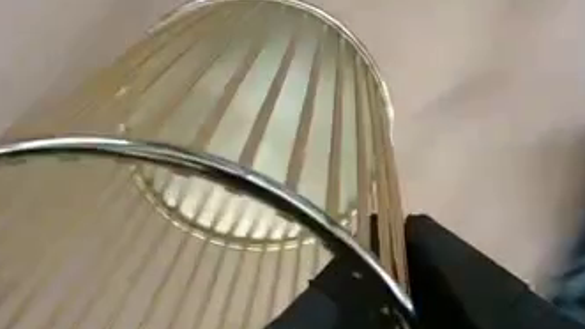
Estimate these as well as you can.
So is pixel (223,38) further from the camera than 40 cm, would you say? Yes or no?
No
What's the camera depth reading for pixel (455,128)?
Approximately 32.9 cm
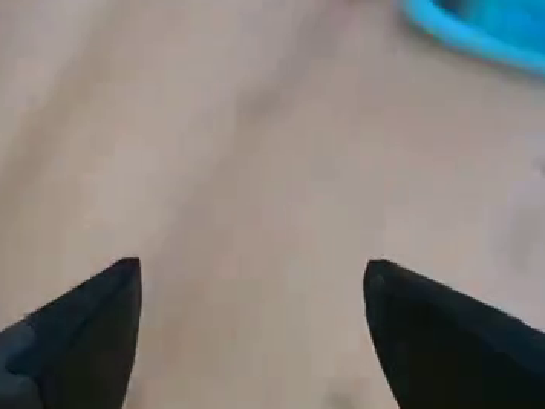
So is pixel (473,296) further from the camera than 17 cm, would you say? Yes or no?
Yes
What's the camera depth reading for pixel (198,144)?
Approximately 30.2 cm
